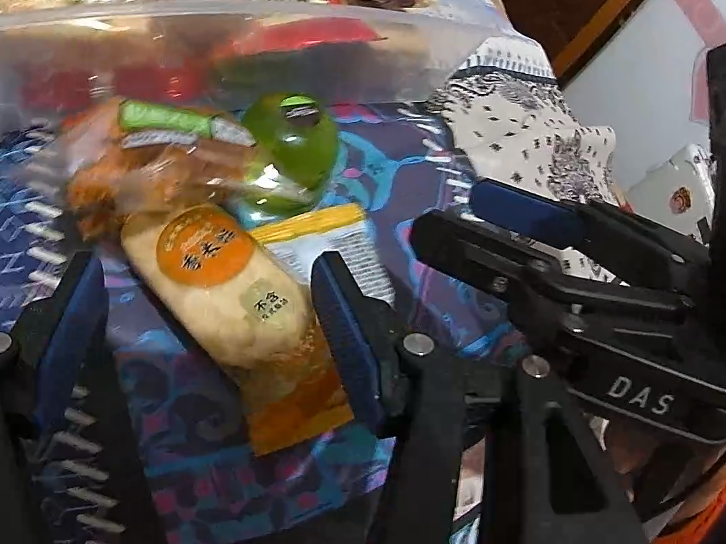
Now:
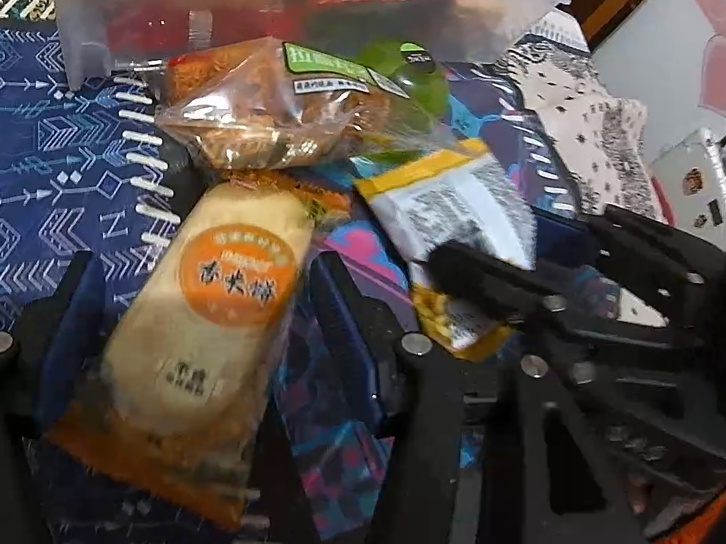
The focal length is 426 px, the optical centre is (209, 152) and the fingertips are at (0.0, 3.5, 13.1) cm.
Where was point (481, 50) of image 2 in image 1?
[412, 89]
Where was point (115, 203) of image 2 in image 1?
[13, 244]
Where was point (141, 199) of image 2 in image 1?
[33, 243]
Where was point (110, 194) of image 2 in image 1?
[10, 237]
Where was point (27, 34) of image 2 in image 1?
out of view
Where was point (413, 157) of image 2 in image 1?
[297, 212]
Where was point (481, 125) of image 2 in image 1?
[398, 169]
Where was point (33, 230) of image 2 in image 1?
out of view
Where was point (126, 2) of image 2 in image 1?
[31, 69]
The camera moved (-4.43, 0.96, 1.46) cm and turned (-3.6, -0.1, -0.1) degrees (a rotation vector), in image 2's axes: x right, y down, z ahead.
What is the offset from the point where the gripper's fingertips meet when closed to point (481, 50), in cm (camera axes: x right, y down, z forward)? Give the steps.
Match in image 1: (412, 89)
Lens distortion: too large to triangulate
Estimated depth: about 20.5 cm
Right of the camera: about 15.8 cm
Down from the camera: about -5.9 cm
Offset = (right, down, depth) - fingertips = (15.8, -5.9, 20.5) - (0.0, 3.5, 13.1) = (15.8, -9.4, 7.4) cm
Would closing now pinch that exact spot? no
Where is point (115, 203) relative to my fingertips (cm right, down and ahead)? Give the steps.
Match in image 1: (13, 244)
Lens distortion: too large to triangulate
Estimated depth: about 13.7 cm
Right of the camera = (x - centre x) * depth / focal length = (115 - 209) * 13.7 / 426 = -3.0 cm
Down from the camera = (y - centre y) * depth / focal length = (203 - 152) * 13.7 / 426 = 1.6 cm
Offset = (right, down, depth) - fingertips = (-3.0, 1.6, 13.7) - (0.0, 3.5, 13.1) = (-3.0, -1.9, 0.6) cm
Would closing now pinch that exact spot? maybe
